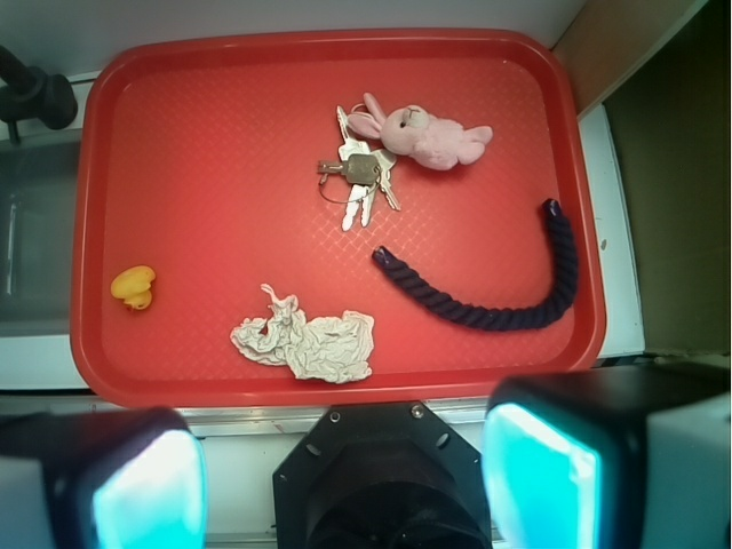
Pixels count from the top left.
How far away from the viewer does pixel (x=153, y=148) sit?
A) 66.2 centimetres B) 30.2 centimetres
B
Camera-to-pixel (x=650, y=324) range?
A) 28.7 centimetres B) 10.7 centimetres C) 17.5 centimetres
A
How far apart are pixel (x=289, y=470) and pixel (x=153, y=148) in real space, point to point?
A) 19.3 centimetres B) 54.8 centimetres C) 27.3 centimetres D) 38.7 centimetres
C
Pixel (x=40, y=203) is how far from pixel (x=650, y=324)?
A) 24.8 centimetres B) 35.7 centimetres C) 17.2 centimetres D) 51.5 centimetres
D
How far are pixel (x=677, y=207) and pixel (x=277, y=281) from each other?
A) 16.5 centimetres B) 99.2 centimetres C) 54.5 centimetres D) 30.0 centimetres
D
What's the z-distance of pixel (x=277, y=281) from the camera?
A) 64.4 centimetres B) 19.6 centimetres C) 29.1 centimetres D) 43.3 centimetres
C
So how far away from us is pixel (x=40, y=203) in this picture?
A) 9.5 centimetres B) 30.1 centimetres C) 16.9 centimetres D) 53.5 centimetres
B
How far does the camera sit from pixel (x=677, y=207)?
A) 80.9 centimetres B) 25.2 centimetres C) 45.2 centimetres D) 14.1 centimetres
B
